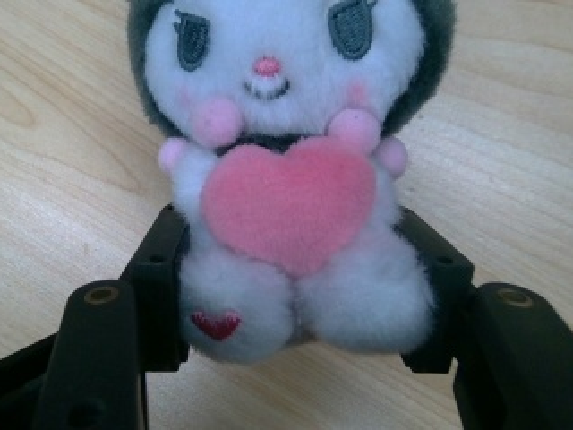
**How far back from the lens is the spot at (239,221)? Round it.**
3 inches.

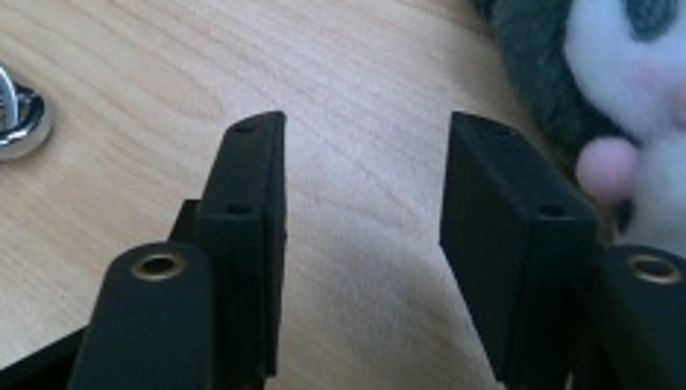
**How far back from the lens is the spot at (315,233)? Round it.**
5 inches.

